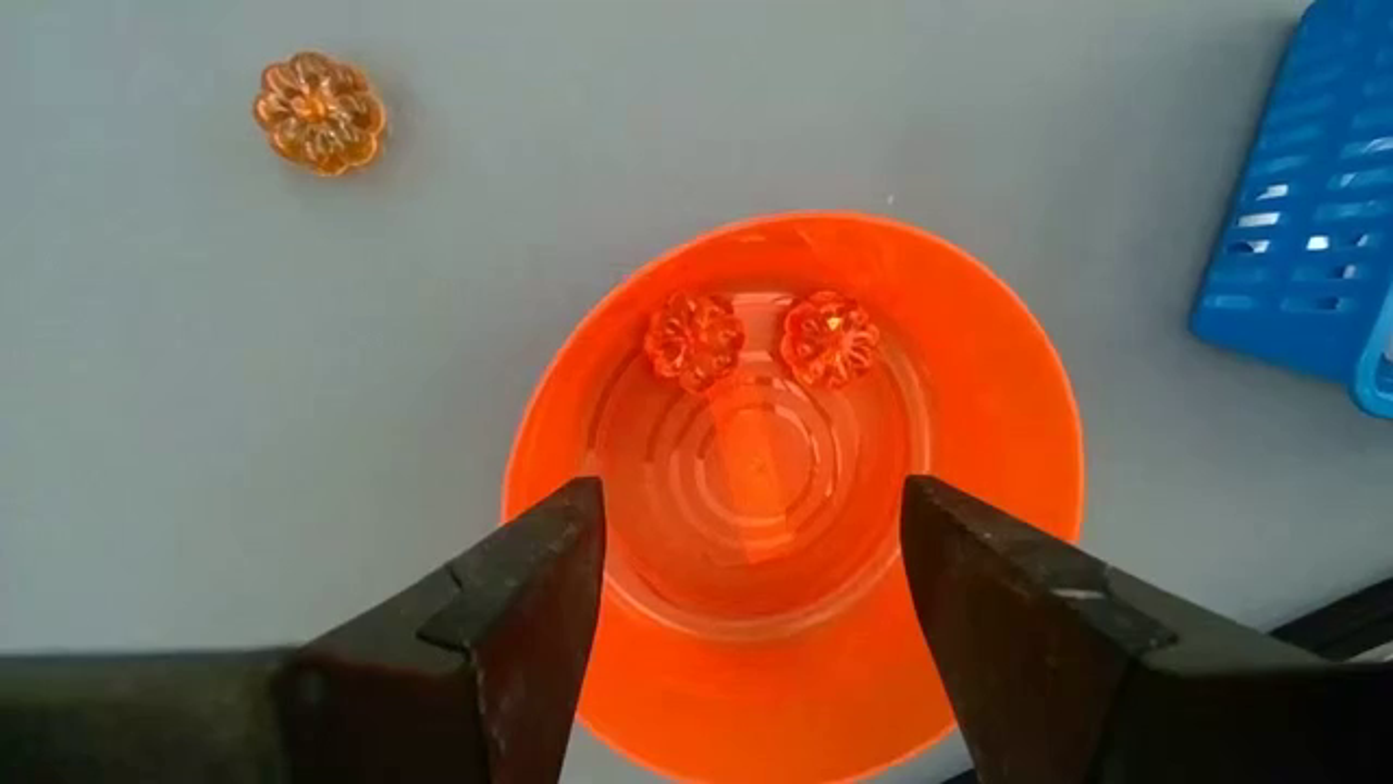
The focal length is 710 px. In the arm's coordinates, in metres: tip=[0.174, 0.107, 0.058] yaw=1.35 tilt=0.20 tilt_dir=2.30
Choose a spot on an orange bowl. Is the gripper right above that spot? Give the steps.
Orange bowl: at (795, 471)
Where the gripper would land: (699, 417)
Gap right in the picture ≈ 0.025 m
Gap up in the picture ≈ -0.015 m
Picture right, in the arm's axes = (cos(yaw), sin(yaw)) = (cos(1.35), sin(1.35)) = (0.219, 0.976)
Picture up, in the arm's axes = (-sin(yaw), cos(yaw)) = (-0.976, 0.219)
Move = gap right * picture right + gap up * picture up = 0.025 * (0.219, 0.976) + (-0.015) * (-0.976, 0.219) = (0.020, 0.021) m
Goal = tip + move = (0.174, 0.107) + (0.020, 0.021) = (0.194, 0.128) m
Length of the move = sqrt(0.020^2 + 0.021^2) = 0.029 m
Lined up (within 0.02 m)? 0.029 >= 0.02, so no
